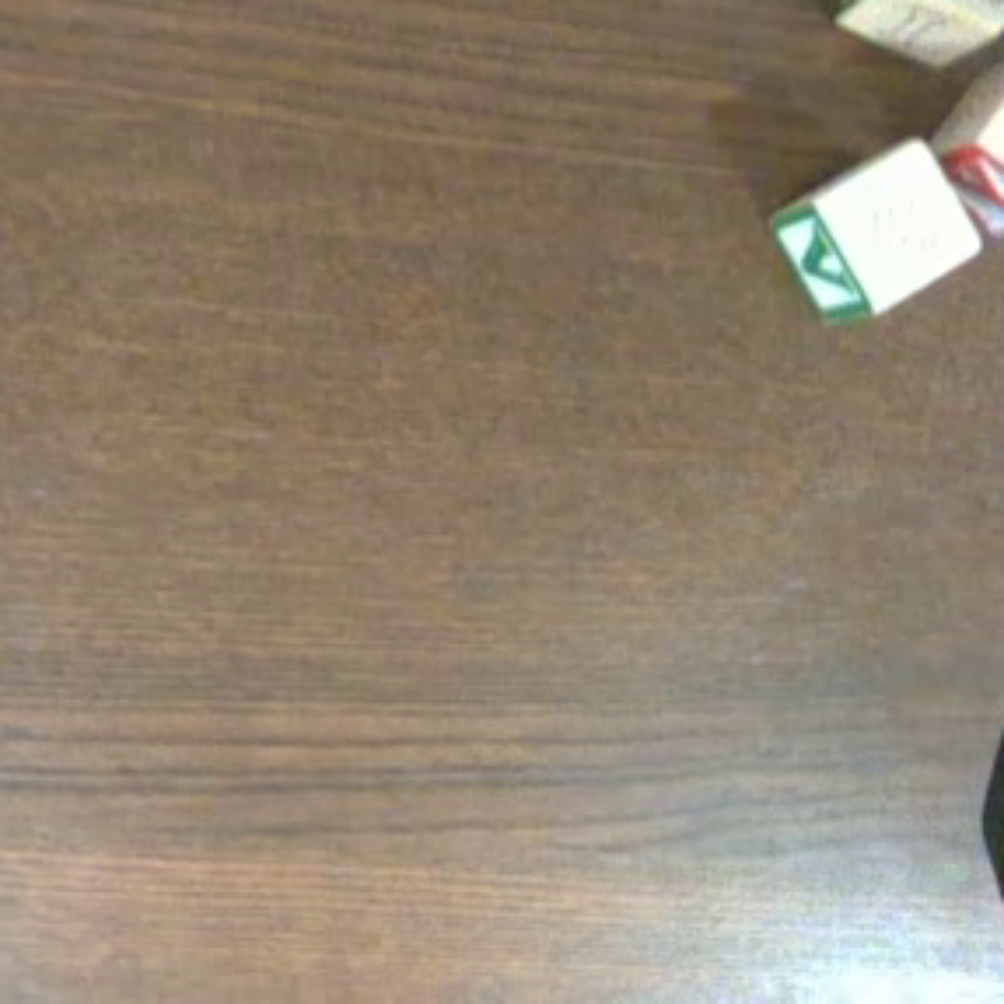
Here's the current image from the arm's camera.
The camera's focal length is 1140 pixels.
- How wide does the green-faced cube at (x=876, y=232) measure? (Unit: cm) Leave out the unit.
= 3.9
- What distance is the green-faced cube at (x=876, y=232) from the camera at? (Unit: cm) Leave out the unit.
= 25.7
